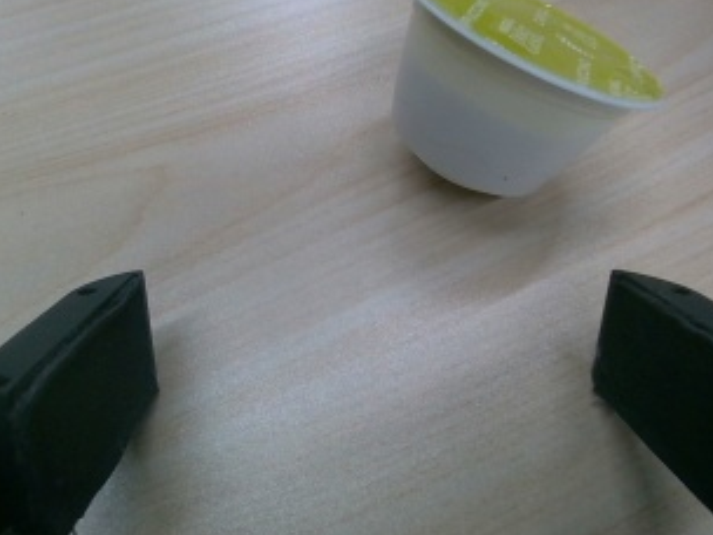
### Which of the spot at pixel (486, 371) or the spot at pixel (589, 170) is the shorter distance from the camera?
the spot at pixel (486, 371)

### Which of the spot at pixel (139, 240) or the spot at pixel (299, 524) is the shorter distance from the camera?
the spot at pixel (299, 524)

### Which of the spot at pixel (223, 425) or the spot at pixel (228, 219) is the shorter distance from the camera?
the spot at pixel (223, 425)

### please estimate depth for the spot at pixel (700, 505)
~10.4 centimetres

